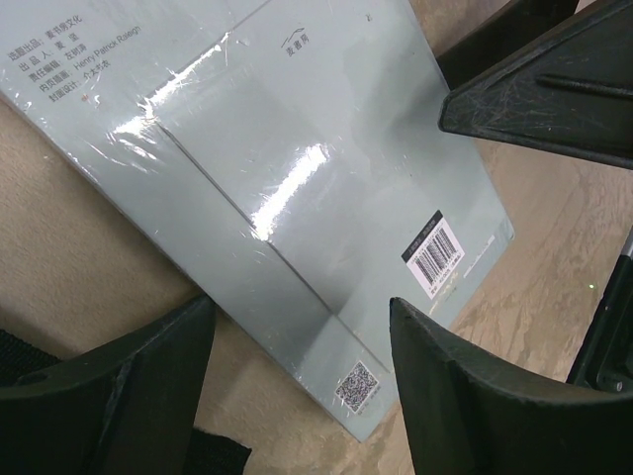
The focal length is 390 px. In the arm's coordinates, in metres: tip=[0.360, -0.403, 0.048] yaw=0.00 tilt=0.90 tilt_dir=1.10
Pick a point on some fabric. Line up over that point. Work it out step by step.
Fabric: at (212, 454)
Going straight down, the gripper lands at: (292, 300)
Error right in the image ~ -0.028 m
Error up in the image ~ -0.069 m
Image right, in the arm's axes = (cos(yaw), sin(yaw)) = (cos(0.00), sin(0.00)) = (1.000, 0.000)
Image up, in the arm's axes = (-sin(yaw), cos(yaw)) = (0.000, 1.000)
Move = error right * image right + error up * image up = -0.028 * (1.000, 0.000) + (-0.069) * (0.000, 1.000) = (-0.028, -0.069) m
Goal = tip + move = (0.360, -0.403) + (-0.028, -0.069) = (0.332, -0.472) m
Length of the move = sqrt((-0.028)**2 + (-0.069)**2) = 0.074 m
Lined up before moving (within 0.02 m)? 0.074 >= 0.02, so no
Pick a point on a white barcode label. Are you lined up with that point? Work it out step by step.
White barcode label: at (436, 252)
Going straight down, the gripper lands at: (292, 300)
Error right in the image ~ 0.080 m
Error up in the image ~ 0.016 m
Image right, in the arm's axes = (cos(yaw), sin(yaw)) = (cos(0.00), sin(0.00)) = (1.000, 0.000)
Image up, in the arm's axes = (-sin(yaw), cos(yaw)) = (0.000, 1.000)
Move = error right * image right + error up * image up = 0.080 * (1.000, 0.000) + 0.016 * (0.000, 1.000) = (0.080, 0.016) m
Goal = tip + move = (0.360, -0.403) + (0.080, 0.016) = (0.440, -0.387) m
Length of the move = sqrt(0.080**2 + 0.016**2) = 0.082 m
Lined up (within 0.02 m)? 0.082 >= 0.02, so no
